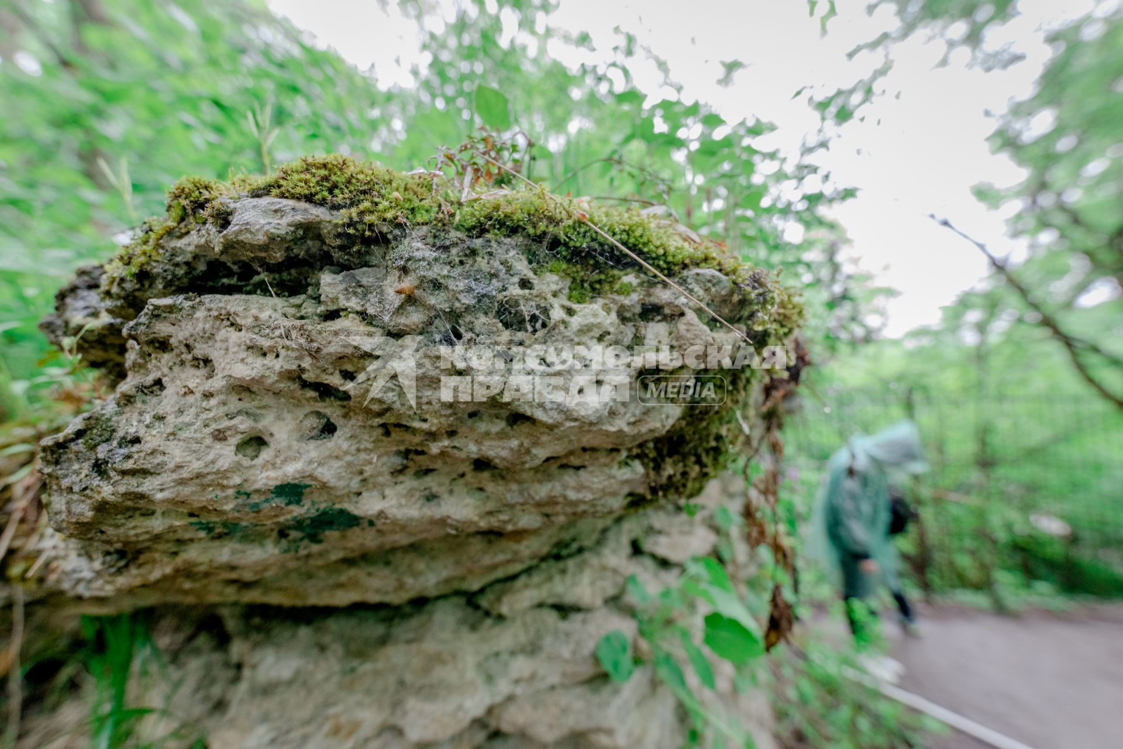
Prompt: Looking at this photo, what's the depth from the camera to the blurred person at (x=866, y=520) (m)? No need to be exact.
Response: I'd say 3.22 metres.

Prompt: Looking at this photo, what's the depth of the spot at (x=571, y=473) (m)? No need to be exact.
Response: I'd say 1.18 metres.

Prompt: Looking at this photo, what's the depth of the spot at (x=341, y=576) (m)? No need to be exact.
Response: I'd say 1.37 metres.

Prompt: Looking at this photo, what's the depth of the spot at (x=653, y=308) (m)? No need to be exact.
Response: I'd say 1.13 metres.

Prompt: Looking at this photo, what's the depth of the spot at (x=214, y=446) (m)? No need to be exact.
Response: I'd say 0.98 metres.

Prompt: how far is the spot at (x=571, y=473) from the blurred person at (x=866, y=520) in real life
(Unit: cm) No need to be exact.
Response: Just about 294 centimetres.

